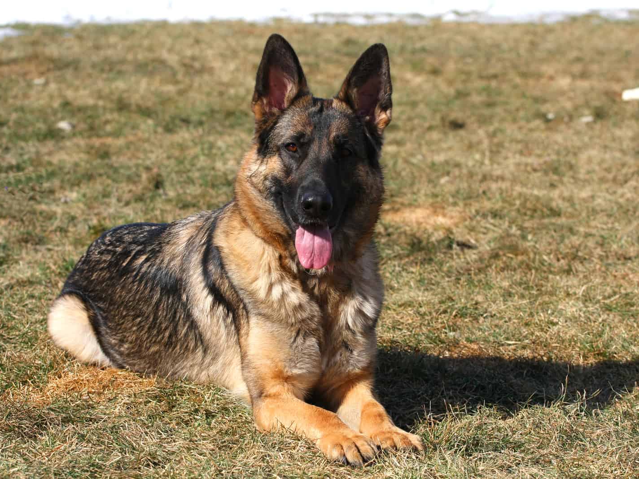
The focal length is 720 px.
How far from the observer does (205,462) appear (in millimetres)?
3597

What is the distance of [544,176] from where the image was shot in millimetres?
10065

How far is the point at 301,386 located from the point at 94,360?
1.79m

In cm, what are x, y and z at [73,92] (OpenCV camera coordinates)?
(-488, -293, 1414)

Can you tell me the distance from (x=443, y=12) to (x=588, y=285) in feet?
77.3

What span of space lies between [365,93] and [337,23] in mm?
19977

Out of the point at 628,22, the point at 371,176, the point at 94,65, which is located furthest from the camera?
the point at 628,22

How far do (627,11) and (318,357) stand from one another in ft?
91.2

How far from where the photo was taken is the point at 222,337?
4465 mm

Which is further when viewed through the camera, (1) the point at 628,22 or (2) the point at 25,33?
(1) the point at 628,22

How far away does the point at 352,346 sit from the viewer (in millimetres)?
4114

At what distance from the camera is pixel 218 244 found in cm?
445

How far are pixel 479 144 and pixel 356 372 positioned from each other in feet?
27.9

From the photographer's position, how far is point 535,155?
11289 millimetres

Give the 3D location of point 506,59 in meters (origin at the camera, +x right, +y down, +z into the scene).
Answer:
(4.73, -4.54, 18.19)

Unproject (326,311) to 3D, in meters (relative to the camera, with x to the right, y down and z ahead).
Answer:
(0.04, 0.42, 4.15)

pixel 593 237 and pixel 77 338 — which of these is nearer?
pixel 77 338

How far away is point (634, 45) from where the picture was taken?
65.8ft

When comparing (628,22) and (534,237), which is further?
(628,22)

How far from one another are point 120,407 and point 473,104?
1169cm

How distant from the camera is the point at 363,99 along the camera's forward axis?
4483 mm

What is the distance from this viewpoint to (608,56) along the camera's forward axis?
729 inches

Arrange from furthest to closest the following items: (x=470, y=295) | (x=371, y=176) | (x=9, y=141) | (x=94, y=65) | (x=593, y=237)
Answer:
(x=94, y=65), (x=9, y=141), (x=593, y=237), (x=470, y=295), (x=371, y=176)
